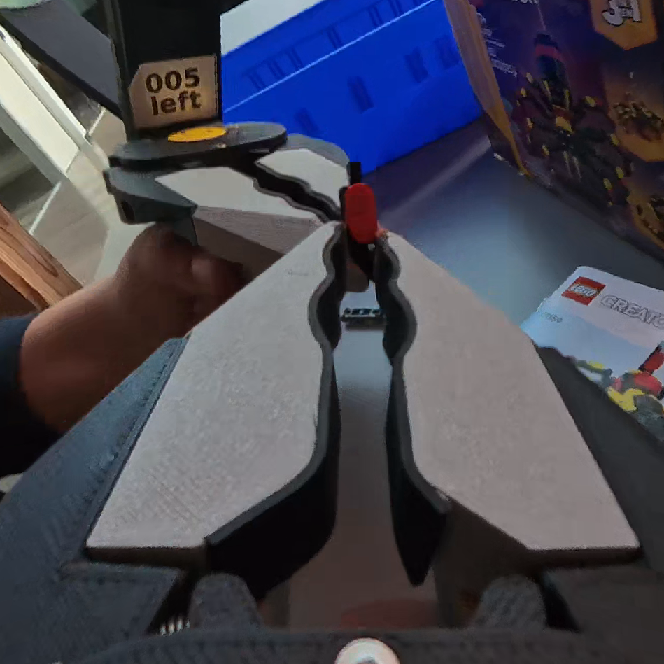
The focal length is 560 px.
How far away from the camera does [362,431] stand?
27.6 centimetres

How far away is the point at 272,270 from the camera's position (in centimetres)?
11.5

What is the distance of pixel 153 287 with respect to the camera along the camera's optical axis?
26.1 centimetres

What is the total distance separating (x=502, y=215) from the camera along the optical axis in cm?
33.9

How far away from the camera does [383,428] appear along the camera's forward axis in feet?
0.889

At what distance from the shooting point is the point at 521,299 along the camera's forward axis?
0.284 metres

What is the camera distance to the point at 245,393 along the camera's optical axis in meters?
0.087

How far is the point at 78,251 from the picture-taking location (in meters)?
3.102

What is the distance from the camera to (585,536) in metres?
0.066

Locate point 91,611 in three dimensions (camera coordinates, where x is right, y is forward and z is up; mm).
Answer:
(-24, 62, -28)

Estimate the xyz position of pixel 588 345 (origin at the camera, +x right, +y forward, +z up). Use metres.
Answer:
(0.114, 0.242, -0.005)
